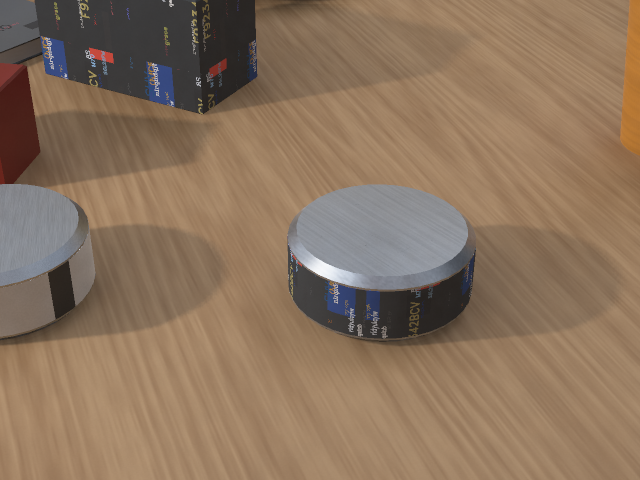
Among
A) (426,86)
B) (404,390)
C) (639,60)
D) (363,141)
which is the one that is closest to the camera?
(404,390)

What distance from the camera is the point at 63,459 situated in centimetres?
40.1

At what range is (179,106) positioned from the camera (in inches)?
25.70

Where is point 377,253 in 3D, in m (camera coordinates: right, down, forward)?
(0.025, 0.006, 0.457)

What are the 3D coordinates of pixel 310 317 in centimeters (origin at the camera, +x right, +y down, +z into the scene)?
(-0.4, 3.4, 46.7)

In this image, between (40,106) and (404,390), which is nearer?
(404,390)

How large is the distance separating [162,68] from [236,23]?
0.054 meters

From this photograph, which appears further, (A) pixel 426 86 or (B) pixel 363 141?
(A) pixel 426 86

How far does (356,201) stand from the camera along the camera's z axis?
0.493 m

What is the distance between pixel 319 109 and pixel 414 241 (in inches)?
8.29

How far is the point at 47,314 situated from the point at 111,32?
0.814 ft

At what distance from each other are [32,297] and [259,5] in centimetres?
41.4

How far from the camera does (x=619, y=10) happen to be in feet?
2.617

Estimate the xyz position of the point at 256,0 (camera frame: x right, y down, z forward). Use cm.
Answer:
(-4.9, -18.5, 81.4)

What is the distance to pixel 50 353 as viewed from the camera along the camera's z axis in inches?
17.89

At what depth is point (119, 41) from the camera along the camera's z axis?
651mm

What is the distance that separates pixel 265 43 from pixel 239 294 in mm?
300

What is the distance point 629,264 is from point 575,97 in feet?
0.617

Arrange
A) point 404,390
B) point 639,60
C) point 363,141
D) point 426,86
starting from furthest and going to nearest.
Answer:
1. point 426,86
2. point 363,141
3. point 639,60
4. point 404,390

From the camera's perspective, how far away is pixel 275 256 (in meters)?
0.517

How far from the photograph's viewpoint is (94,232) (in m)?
0.535

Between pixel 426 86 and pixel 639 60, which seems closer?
pixel 639 60

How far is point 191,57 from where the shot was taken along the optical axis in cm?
62.9
